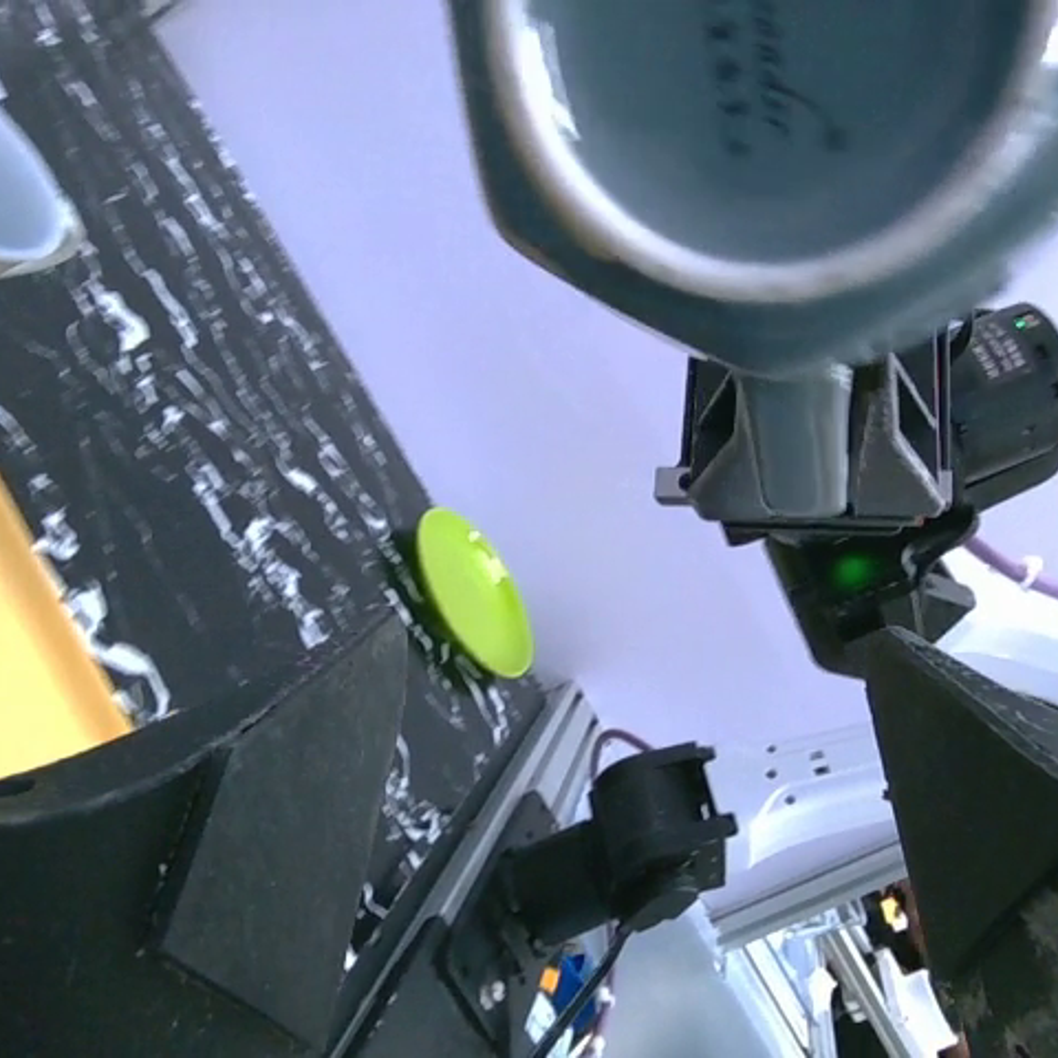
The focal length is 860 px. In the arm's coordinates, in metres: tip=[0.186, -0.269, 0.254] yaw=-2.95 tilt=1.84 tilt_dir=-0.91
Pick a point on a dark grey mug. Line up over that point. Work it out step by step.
Dark grey mug: pixel (790, 181)
Where the gripper would land: left of the image
Offset right in the image: about -0.054 m (measured parallel to the ground, though from here the point appears right of the landing spot)
Offset up in the image: about -0.044 m
Image right, in the arm's axes = (cos(yaw), sin(yaw)) = (cos(-2.95), sin(-2.95)) = (-0.982, -0.190)
Image up, in the arm's axes = (-sin(yaw), cos(yaw)) = (0.190, -0.982)
Move = offset right * image right + offset up * image up = -0.054 * (-0.982, -0.190) + (-0.044) * (0.190, -0.982) = (0.045, 0.053) m
Goal = tip + move = (0.186, -0.269) + (0.045, 0.053) = (0.231, -0.216) m
Length of the move = sqrt(0.045^2 + 0.053^2) = 0.070 m
Already lined up (within 0.02 m)? 0.070 >= 0.02, so no
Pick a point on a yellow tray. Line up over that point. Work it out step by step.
Yellow tray: pixel (25, 699)
Where the gripper would land: left of the image
Offset right in the image: about -0.038 m (measured parallel to the ground, though from here the point appears right of the landing spot)
Offset up in the image: about 0.140 m
Image right, in the arm's axes = (cos(yaw), sin(yaw)) = (cos(-2.95), sin(-2.95)) = (-0.982, -0.190)
Image up, in the arm's axes = (-sin(yaw), cos(yaw)) = (0.190, -0.982)
Move = offset right * image right + offset up * image up = -0.038 * (-0.982, -0.190) + 0.140 * (0.190, -0.982) = (0.064, -0.130) m
Goal = tip + move = (0.186, -0.269) + (0.064, -0.130) = (0.250, -0.399) m
Length of the move = sqrt(0.064^2 + (-0.130)^2) = 0.145 m
Already lined up (within 0.02 m)? 0.145 >= 0.02, so no
